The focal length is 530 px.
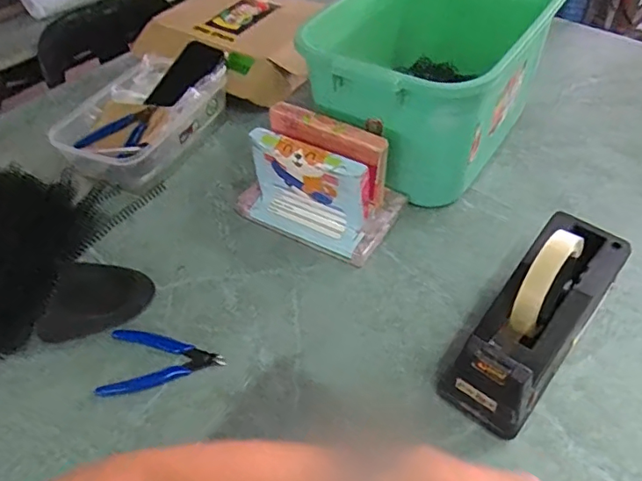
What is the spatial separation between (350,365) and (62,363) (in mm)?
298

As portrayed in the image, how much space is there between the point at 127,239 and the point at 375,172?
0.34m

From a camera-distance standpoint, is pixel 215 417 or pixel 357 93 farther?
pixel 357 93

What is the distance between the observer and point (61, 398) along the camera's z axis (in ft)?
1.75

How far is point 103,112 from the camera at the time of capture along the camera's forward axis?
805mm

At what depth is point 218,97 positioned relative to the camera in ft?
2.72

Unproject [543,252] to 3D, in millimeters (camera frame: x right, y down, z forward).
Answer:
(190, 10, 450)

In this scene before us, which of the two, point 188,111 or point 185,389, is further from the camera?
point 188,111

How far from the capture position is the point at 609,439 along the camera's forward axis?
46.2cm

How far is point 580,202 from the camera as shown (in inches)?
26.33

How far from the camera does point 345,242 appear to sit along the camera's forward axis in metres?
0.62

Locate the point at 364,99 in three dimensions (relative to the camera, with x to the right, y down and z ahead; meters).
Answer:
(0.050, -0.160, 0.601)

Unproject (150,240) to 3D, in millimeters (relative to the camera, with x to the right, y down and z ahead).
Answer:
(-222, 1, 694)

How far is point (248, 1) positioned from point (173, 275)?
62.9cm

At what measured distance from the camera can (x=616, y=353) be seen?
0.52m

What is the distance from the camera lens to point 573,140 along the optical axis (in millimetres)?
751

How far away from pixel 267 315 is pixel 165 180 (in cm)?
30.3

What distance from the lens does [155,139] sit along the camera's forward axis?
73.0cm

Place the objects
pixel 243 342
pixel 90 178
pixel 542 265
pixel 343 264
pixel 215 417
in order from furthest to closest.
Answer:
1. pixel 90 178
2. pixel 343 264
3. pixel 243 342
4. pixel 215 417
5. pixel 542 265

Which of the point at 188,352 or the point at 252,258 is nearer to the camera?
the point at 188,352

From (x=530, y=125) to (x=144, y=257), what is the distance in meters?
0.57

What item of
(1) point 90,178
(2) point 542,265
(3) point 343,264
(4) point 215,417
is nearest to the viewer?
(2) point 542,265

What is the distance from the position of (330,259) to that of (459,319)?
0.16 metres
